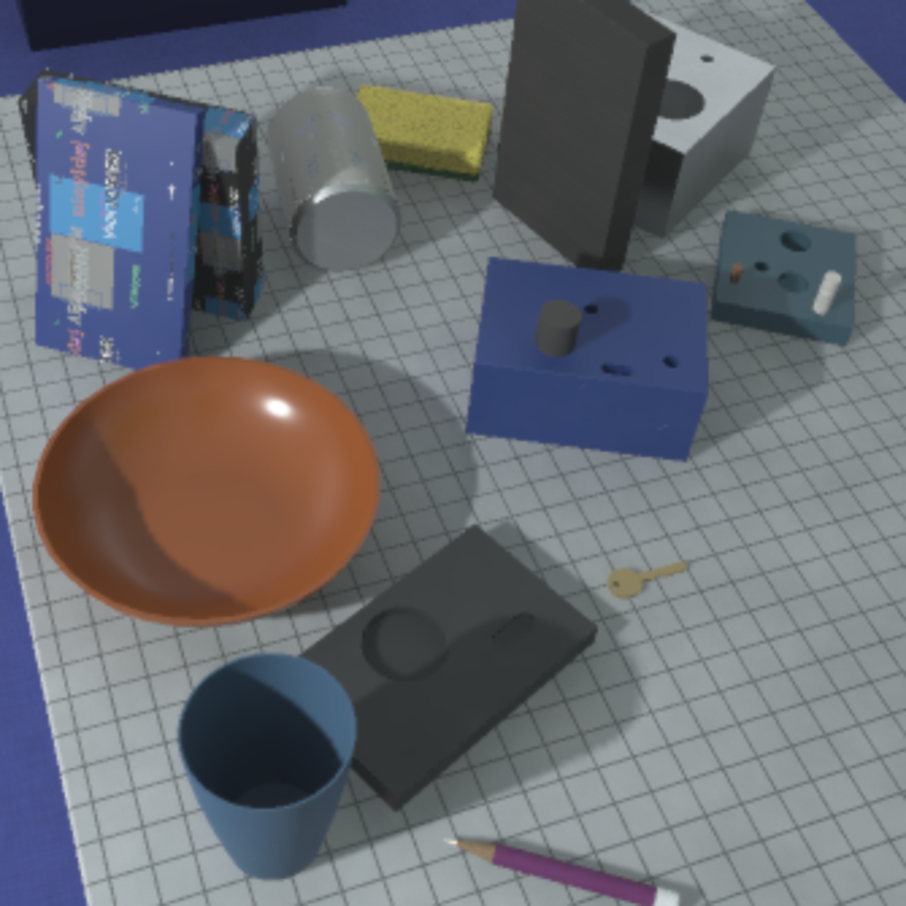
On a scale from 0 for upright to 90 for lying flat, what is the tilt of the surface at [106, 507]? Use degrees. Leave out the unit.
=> 61
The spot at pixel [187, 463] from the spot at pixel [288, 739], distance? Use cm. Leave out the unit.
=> 21.2
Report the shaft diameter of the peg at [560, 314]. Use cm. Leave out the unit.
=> 2.4
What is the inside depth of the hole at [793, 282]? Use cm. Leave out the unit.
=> 0.6
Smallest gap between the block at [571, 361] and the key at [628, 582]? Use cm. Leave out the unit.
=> 7.7
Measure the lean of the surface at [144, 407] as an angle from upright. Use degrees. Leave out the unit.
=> 39
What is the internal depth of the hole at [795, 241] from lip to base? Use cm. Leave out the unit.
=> 1.0
